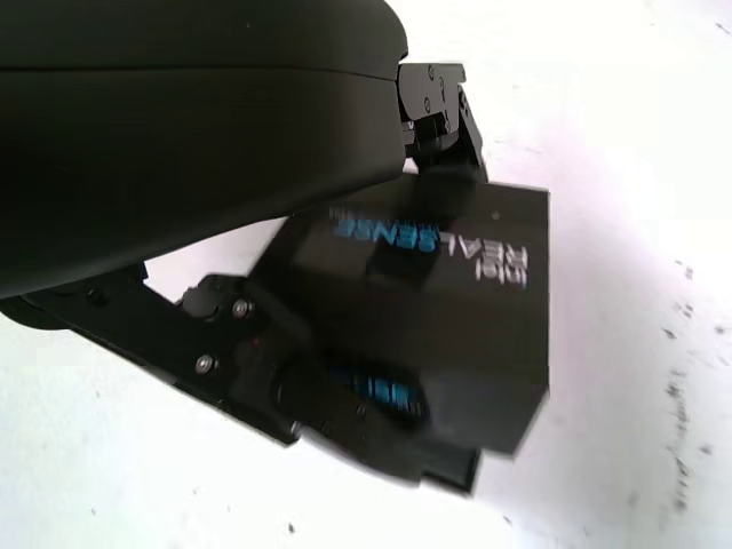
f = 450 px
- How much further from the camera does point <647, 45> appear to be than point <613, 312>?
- 2.0 inches
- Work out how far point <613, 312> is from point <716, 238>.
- 3.2 inches
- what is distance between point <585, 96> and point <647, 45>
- 2.5 inches
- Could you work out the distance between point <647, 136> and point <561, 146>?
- 2.2 inches
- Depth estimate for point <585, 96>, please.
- 10.7 inches
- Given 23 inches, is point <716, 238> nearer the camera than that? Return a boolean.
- true
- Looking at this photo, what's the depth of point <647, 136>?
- 10.5 inches
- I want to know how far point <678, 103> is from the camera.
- 10.8 inches
